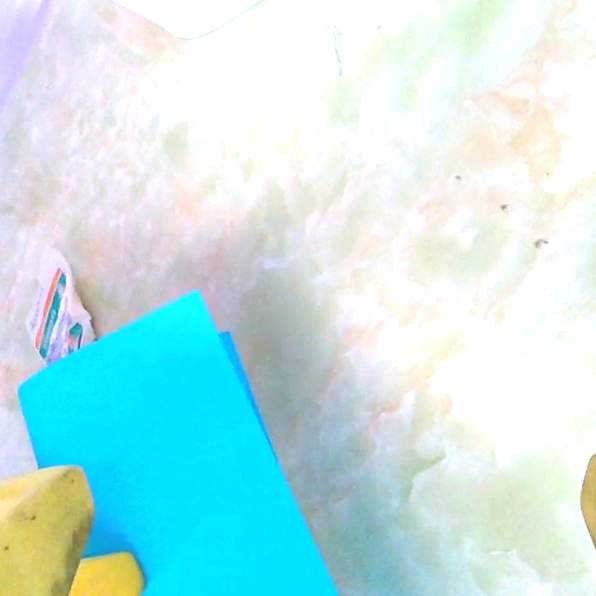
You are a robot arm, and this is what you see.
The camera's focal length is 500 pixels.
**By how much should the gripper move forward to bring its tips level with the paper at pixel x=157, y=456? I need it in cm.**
7.5

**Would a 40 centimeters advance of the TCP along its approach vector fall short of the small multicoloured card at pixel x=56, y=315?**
no

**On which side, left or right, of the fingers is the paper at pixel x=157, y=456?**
left

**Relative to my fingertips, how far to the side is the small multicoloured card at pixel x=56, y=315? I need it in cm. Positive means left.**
22.5

